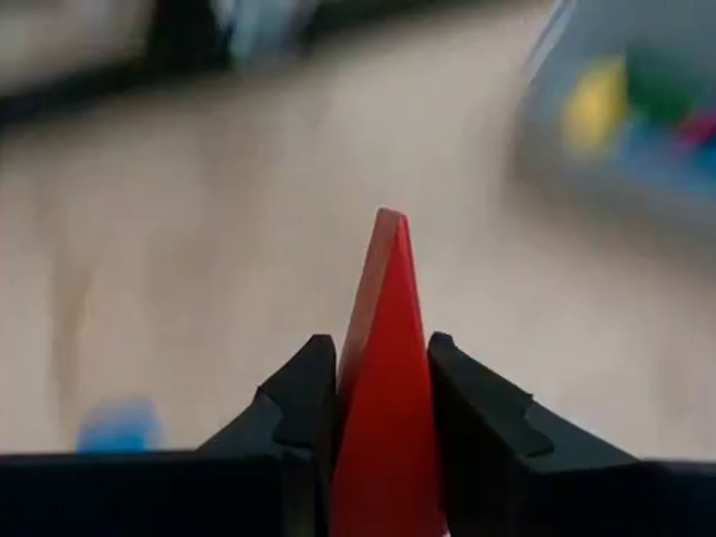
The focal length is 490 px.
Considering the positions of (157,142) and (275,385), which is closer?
(275,385)

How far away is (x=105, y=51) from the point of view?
0.384 meters

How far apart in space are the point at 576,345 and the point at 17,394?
0.995 ft

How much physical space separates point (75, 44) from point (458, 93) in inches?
12.46

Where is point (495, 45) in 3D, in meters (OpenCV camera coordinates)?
(0.109, -0.176, 0.386)

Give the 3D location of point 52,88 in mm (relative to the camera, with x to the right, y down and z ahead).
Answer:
(-236, -139, 363)

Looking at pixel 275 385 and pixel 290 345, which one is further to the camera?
pixel 290 345

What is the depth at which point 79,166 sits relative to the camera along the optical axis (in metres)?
0.339

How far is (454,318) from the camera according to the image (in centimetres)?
26.9

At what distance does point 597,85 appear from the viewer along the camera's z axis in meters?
0.339

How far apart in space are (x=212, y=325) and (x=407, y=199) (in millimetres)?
144

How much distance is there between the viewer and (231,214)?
31.1cm

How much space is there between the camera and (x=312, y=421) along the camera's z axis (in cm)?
6.6

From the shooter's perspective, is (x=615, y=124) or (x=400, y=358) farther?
(x=615, y=124)

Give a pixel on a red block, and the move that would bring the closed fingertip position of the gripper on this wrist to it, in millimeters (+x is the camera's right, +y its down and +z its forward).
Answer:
(382, 379), offset (-2, 0, -27)

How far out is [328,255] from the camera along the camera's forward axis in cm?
29.2

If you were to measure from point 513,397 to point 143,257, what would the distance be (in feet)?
0.898

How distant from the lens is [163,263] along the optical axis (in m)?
0.294
